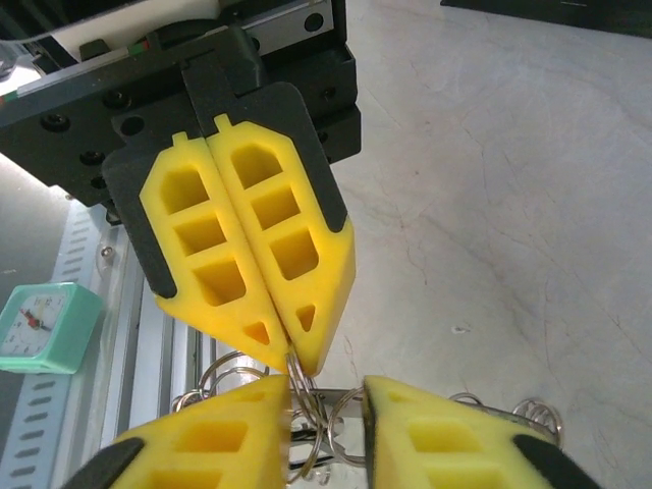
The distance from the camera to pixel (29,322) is 0.286 metres.
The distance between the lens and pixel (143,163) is 0.096 metres.
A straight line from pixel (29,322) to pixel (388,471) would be 0.317 metres long.
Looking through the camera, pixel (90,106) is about 0.102 metres away.
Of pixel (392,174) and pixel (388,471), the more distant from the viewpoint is pixel (392,174).
